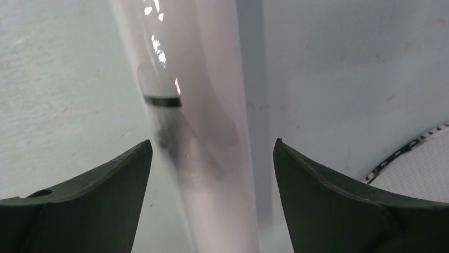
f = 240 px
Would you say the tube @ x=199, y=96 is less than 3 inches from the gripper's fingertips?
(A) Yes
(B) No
A
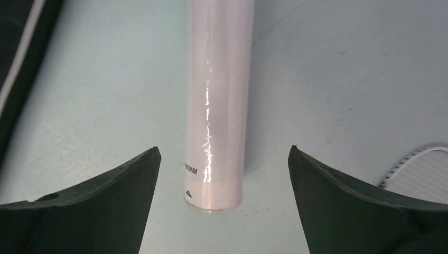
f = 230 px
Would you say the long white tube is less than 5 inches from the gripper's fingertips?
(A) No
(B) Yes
B
